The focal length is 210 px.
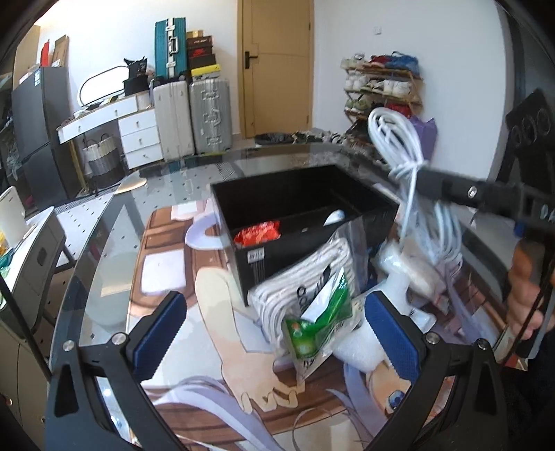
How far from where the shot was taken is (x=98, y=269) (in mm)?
217

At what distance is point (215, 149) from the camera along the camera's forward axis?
176.4cm

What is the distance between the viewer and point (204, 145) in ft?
5.61

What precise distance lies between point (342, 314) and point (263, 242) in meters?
0.08

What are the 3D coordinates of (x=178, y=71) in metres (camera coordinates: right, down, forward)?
(-0.806, -1.317, 1.254)

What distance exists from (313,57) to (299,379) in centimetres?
288.7

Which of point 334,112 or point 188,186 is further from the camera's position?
point 334,112

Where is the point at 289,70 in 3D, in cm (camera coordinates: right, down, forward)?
(14.7, -185.2, 196.2)

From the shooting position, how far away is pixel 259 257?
0.529 feet

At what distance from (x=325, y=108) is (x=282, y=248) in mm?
2552

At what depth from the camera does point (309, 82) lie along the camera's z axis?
7.027 feet

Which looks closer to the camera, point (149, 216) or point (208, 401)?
point (208, 401)

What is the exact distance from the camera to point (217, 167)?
49.9 cm

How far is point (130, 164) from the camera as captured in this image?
1.51 meters

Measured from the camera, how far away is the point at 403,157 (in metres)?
0.12

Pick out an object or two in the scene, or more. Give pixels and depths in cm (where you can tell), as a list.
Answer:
- glass table [104,271]
- green label [312,305]: 12.9 cm
- printed mat [215,319]: 17.9 cm
- shoe rack [382,87]: 116.1 cm
- red packet [258,233]: 23.2 cm
- black box [288,208]: 29.1 cm

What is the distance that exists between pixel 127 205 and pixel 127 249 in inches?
6.20

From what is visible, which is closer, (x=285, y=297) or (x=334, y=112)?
(x=285, y=297)
